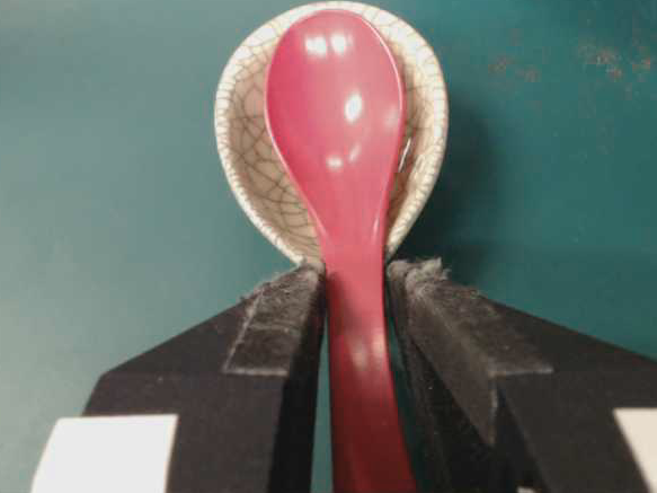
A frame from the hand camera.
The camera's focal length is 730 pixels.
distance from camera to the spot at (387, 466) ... 0.153 metres
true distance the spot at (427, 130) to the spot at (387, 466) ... 0.085 metres
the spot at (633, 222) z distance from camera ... 0.193 metres
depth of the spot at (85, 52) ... 0.247 metres
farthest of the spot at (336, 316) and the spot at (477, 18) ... The spot at (477, 18)
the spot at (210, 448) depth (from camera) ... 0.078 metres
